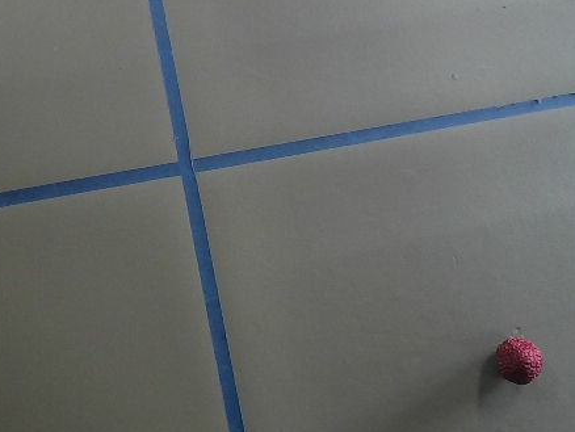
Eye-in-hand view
<question>I'm wondering how far pixel x=506, y=246 is from pixel x=162, y=66. Report lengths in meters. No need to be exact.</question>
<answer>0.28 meters.</answer>
<question>depth from camera for pixel x=332, y=401
Report lengths in meters. No need to be exact.</question>
<answer>0.41 meters.</answer>
<question>Give me the depth of pixel x=506, y=246. Report lengths in meters. No need to be exact.</question>
<answer>0.43 meters.</answer>
<question>Estimate how far from the lens pixel x=439, y=87 is. Report lengths in meters. No need to be exact.</question>
<answer>0.45 meters.</answer>
<question>I want to know how far pixel x=162, y=66 is from the camera. Report lengths in meters. No need to be exact.</question>
<answer>0.44 meters.</answer>
<question>How far is pixel x=238, y=30 from where the picture was taken? Report lengths in meters. No need to be exact.</question>
<answer>0.45 meters.</answer>
<question>Guess how far pixel x=443, y=76 is from the lens. Report lengths in meters. No need to be exact.</question>
<answer>0.45 meters.</answer>
<question>How far from the camera would you say pixel x=231, y=109 is? Report lengths in meters. No need to be exact.</question>
<answer>0.44 meters.</answer>
